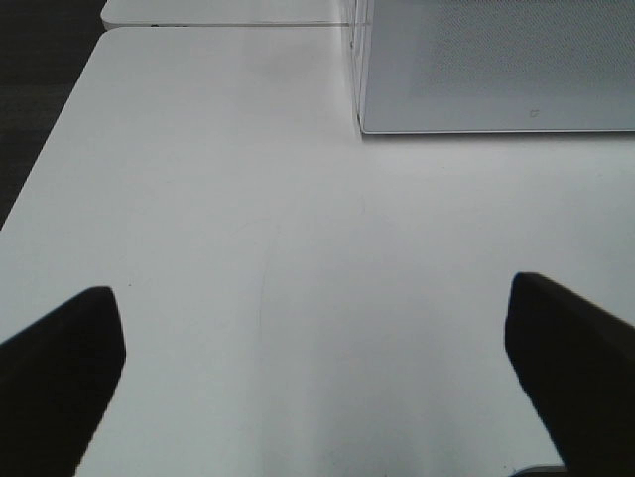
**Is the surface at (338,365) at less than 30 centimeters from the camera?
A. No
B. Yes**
A. No

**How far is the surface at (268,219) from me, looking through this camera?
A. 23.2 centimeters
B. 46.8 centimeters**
B. 46.8 centimeters

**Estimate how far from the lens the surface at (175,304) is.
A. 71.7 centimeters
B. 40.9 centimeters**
B. 40.9 centimeters

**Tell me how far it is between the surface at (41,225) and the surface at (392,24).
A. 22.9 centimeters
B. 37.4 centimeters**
B. 37.4 centimeters

